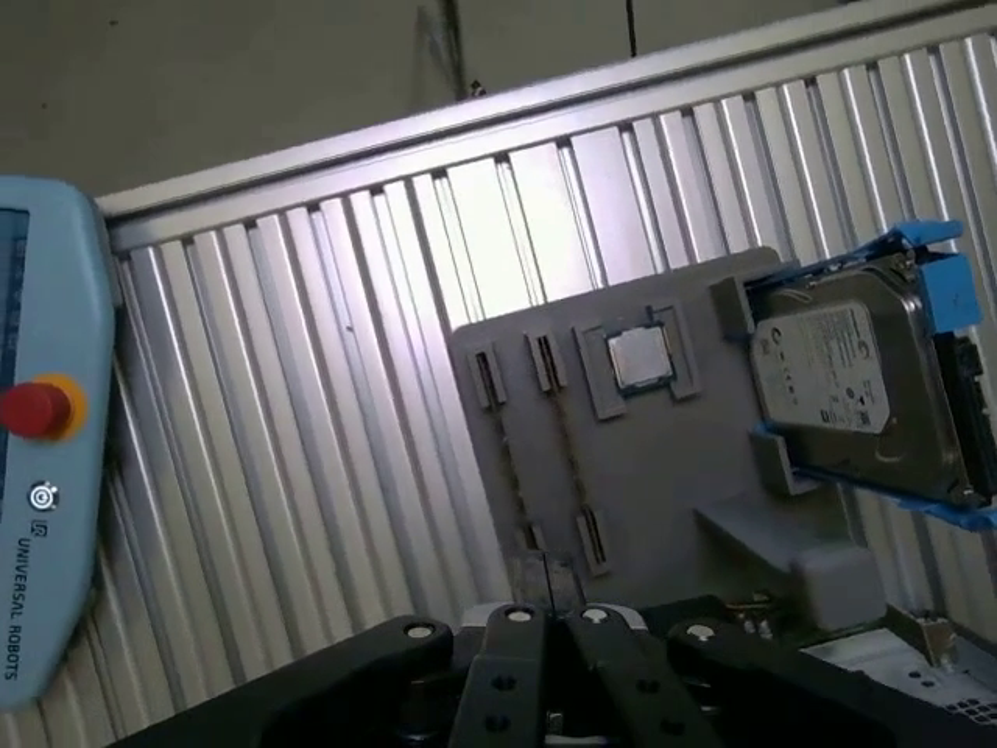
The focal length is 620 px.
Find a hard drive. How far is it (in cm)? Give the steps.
Location: (866, 366)
Opposite edges: (854, 253), (884, 490)
Size in pixels = sqrt((884 - 854)^2 + (490 - 253)^2) = 239 px
Real size: about 10.5 cm
Distance from the camera = focal length * real size / size in pixels = 620 * 10.5 / 239 = 27.2 cm
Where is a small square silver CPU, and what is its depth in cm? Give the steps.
Location: (639, 351)
Opposite edges: (634, 328), (647, 387)
Size in pixels = sqrt((647 - 634)^2 + (387 - 328)^2) = 60 px
Real size: about 3.6 cm
Distance from the camera = focal length * real size / size in pixels = 620 * 3.6 / 60 = 37.2 cm
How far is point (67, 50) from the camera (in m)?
1.161
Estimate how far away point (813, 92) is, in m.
0.384
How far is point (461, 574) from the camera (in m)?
0.376
